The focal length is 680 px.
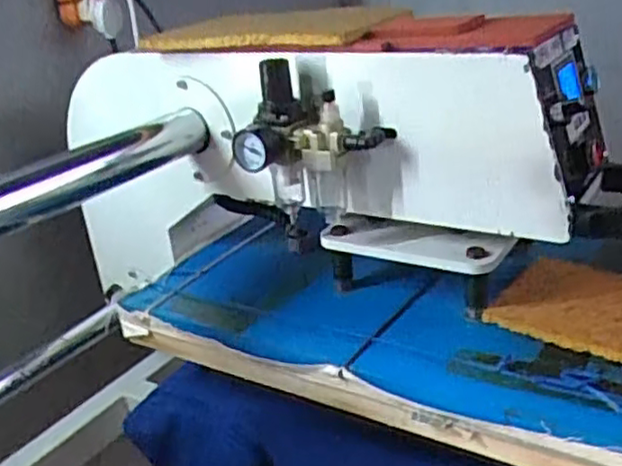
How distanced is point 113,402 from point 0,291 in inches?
9.10

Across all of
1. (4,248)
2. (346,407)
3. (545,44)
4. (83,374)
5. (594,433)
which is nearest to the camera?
(594,433)

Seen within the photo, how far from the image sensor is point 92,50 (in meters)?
1.02

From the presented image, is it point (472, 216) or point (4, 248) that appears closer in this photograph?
point (472, 216)

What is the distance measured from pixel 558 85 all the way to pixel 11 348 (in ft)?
2.79

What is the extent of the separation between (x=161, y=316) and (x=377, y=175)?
0.29 m

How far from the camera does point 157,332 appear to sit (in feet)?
2.48

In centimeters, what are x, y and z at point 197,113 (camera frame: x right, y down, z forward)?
(-12.6, -13.3, 76.3)

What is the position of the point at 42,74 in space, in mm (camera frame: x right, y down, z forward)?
(-429, -254, 1098)

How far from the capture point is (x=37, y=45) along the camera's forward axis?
41.74 inches

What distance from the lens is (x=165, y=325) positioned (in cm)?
74.5

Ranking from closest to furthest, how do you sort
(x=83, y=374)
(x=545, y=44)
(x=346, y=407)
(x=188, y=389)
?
(x=545, y=44) < (x=346, y=407) < (x=188, y=389) < (x=83, y=374)

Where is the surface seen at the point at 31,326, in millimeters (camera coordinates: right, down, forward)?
(-416, 139, 1022)

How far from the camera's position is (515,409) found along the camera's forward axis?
0.54m

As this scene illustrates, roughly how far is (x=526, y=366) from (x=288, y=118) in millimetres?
309

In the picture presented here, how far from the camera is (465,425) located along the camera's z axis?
558 millimetres

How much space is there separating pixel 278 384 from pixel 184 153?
28.2 centimetres

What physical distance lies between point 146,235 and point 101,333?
13.8 centimetres

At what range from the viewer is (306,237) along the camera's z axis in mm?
827

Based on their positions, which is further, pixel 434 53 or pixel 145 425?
pixel 145 425

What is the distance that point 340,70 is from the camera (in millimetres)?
624

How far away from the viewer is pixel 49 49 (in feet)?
3.47

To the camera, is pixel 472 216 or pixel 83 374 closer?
pixel 472 216
